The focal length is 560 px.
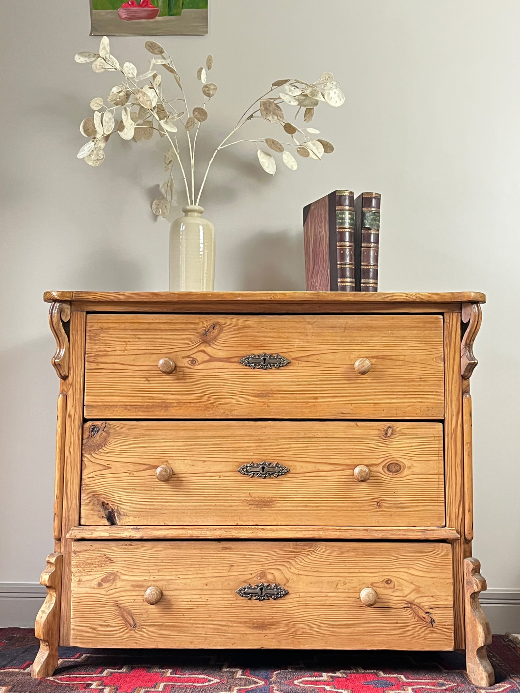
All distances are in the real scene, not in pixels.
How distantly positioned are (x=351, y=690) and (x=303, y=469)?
45 centimetres

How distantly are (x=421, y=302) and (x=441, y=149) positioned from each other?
2.31 ft

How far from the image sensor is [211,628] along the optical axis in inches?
46.1

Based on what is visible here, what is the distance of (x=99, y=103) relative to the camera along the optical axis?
149 cm

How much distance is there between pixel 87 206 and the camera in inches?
65.9

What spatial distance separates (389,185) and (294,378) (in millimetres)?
789

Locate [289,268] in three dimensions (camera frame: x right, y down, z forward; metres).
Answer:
(0.09, -0.24, 1.67)

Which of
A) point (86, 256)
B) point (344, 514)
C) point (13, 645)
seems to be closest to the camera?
point (344, 514)

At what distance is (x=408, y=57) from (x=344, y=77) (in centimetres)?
21

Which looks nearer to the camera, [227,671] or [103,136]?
[227,671]

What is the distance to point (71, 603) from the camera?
1181mm

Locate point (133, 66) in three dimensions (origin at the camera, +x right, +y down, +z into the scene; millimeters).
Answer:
(-337, -744, 1483)

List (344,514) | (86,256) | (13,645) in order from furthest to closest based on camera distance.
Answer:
(86,256) > (13,645) > (344,514)

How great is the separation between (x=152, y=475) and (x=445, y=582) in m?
0.66

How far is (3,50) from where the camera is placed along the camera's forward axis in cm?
170

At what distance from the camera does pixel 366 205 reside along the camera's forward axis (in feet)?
4.50

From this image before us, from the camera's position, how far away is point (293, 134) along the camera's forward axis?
1609 millimetres

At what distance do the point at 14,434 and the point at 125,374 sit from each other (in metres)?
0.62

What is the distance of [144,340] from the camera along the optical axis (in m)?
1.22

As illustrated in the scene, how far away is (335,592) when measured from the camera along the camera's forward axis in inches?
46.3

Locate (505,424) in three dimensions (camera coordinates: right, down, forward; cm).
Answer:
(72, 23, 163)

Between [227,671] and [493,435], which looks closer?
[227,671]

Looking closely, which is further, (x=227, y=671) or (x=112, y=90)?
(x=112, y=90)
